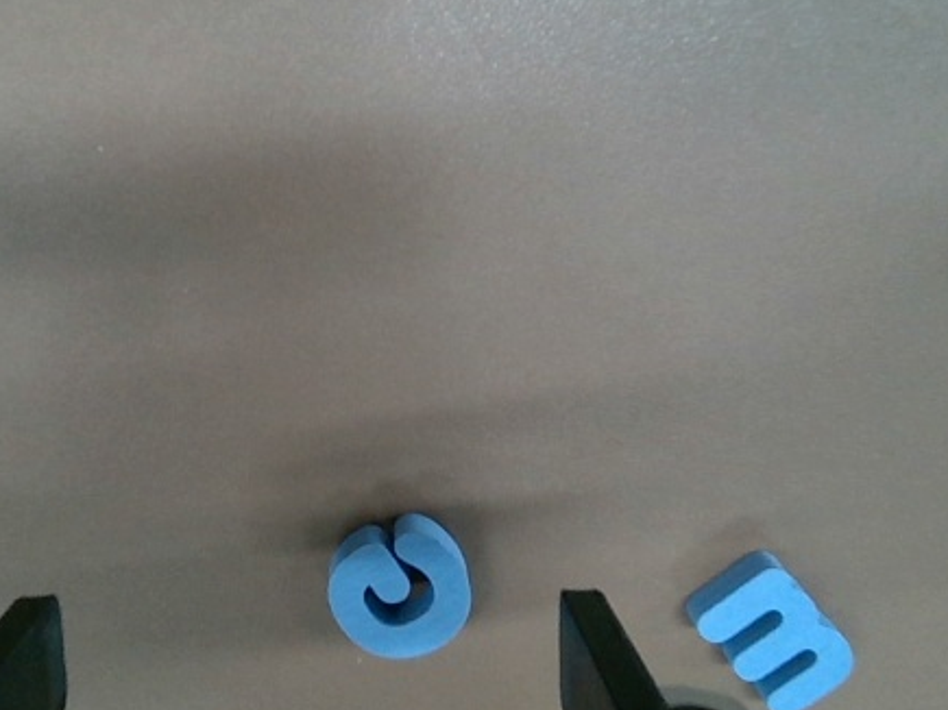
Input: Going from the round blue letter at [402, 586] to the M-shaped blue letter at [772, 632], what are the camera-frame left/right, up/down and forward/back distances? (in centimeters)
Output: Right 8.5 cm, down 1.2 cm, forward 0.2 cm.
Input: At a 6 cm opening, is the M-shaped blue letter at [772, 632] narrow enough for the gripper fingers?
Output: Yes.
